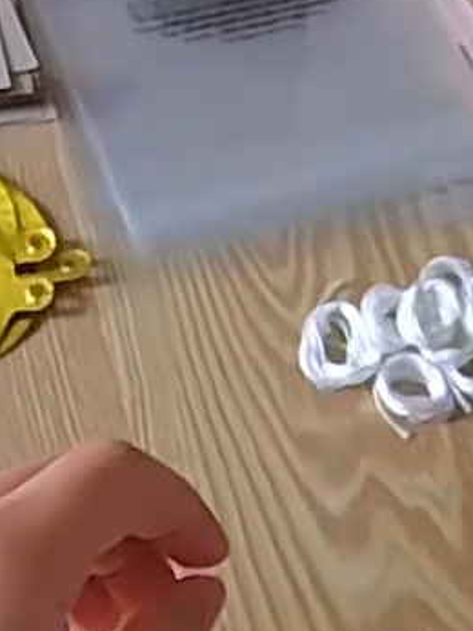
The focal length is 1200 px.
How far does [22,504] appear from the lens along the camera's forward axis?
212 mm

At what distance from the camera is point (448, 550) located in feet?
1.402

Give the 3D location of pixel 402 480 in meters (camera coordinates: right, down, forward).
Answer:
(0.061, 0.061, 0.441)

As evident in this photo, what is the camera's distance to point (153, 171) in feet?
1.718

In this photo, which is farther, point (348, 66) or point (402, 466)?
point (348, 66)

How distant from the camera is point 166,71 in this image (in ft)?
1.843

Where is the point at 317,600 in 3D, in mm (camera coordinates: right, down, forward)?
(28, 98, 412)

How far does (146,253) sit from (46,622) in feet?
0.972

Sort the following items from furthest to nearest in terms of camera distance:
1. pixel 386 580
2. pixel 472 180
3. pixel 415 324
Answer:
pixel 472 180 → pixel 415 324 → pixel 386 580

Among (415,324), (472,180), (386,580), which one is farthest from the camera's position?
(472,180)

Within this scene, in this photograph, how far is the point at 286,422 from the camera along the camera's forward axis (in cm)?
45.2

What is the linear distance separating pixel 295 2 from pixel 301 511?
10.81 inches

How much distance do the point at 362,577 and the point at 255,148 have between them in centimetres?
20.8

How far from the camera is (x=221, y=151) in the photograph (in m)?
0.535

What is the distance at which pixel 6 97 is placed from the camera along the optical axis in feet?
1.767

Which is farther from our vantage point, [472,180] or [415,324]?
[472,180]

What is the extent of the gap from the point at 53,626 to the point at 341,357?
0.270 metres

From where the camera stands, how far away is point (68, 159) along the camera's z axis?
525mm

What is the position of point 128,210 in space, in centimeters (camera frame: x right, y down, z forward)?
(-4.6, -4.5, 50.9)

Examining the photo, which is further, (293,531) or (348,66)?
(348,66)

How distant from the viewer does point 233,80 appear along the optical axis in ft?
1.841

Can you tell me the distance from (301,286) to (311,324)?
24 millimetres

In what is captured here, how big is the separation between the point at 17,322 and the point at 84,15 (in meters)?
0.182
